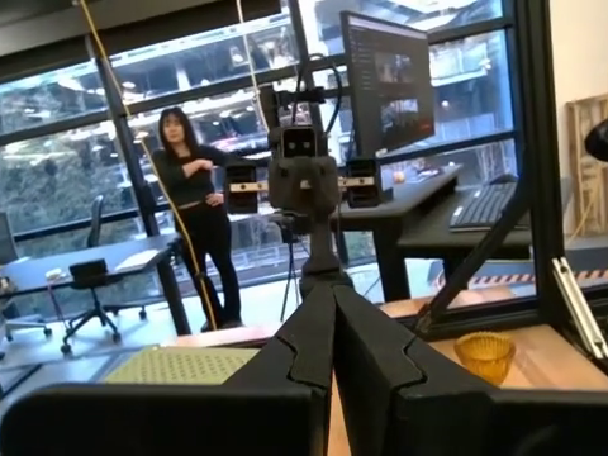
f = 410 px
the spot at pixel <37, 153> vs the spot at pixel <210, 224> depth delta (cm):
76
direct distance the spot at pixel <146, 104>–the person @ <193, 217> (cm):
134
the person @ <193, 217> distance from viewpoint (cm):
258
nearer item, the spot at pixel <65, 376> vs the spot at pixel <478, 221>:
spot at pixel <478, 221>
depth of the spot at pixel <366, 213> (cm):
109
